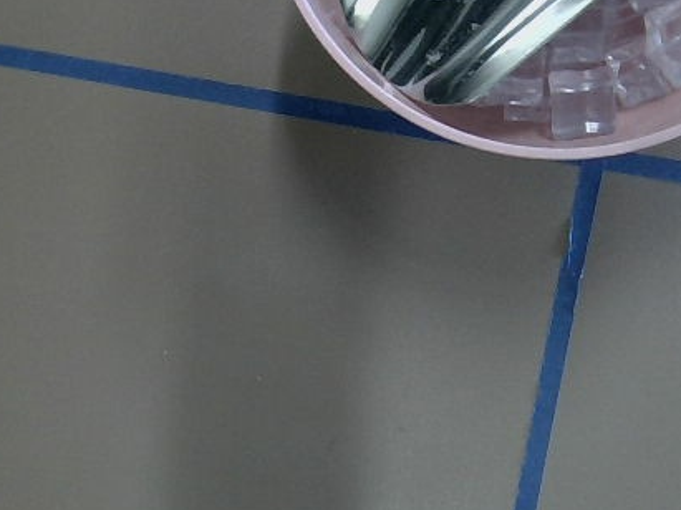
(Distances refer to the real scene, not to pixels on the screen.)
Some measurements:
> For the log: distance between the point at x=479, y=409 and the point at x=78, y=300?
198 millimetres
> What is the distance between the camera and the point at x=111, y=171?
372 millimetres
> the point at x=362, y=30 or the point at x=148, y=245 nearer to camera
The point at x=362, y=30
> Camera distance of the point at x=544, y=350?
349 millimetres
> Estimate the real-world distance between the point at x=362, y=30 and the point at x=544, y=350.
164 millimetres
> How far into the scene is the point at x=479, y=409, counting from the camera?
353 millimetres
